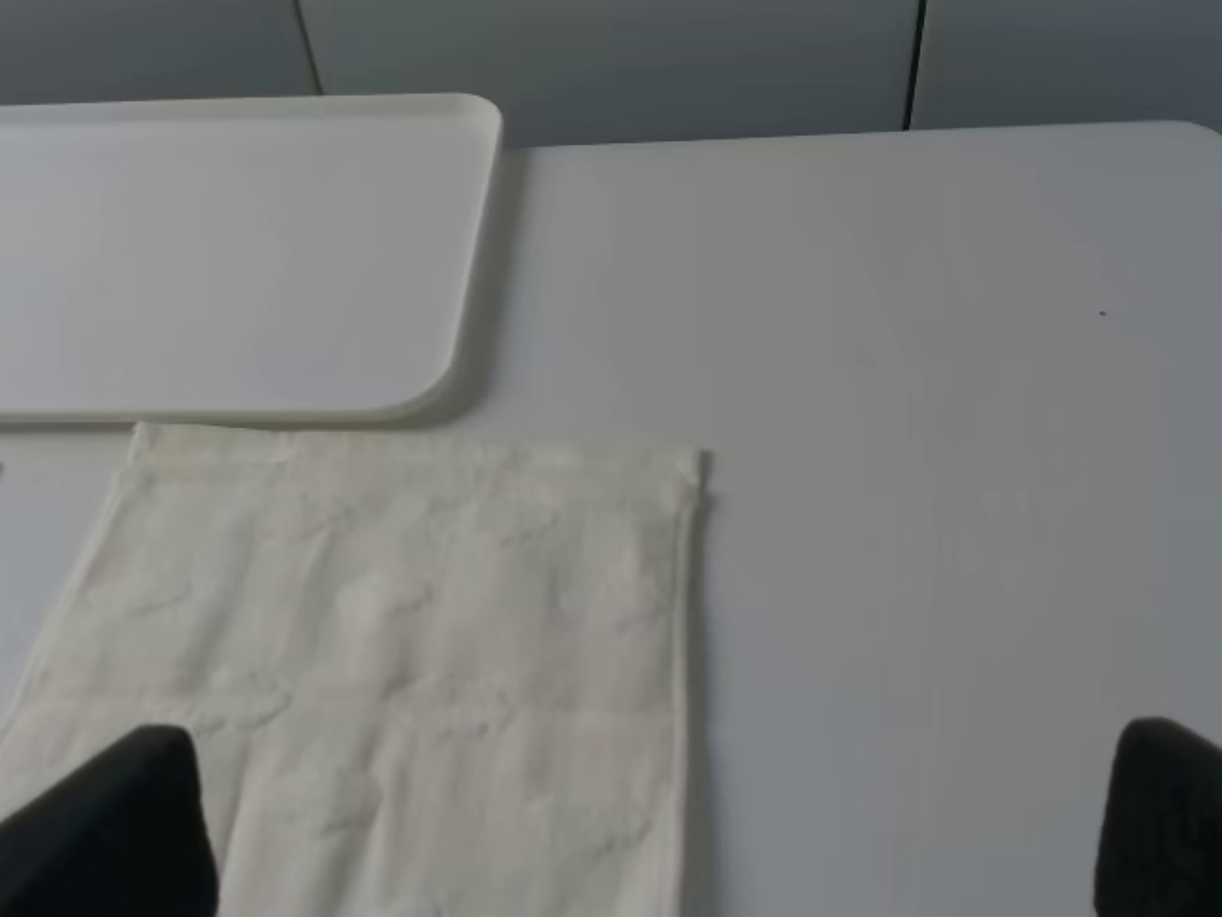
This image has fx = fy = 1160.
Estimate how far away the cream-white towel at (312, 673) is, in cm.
42.7
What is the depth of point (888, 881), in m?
0.371
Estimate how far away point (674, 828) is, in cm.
38.2
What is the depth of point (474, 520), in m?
0.468
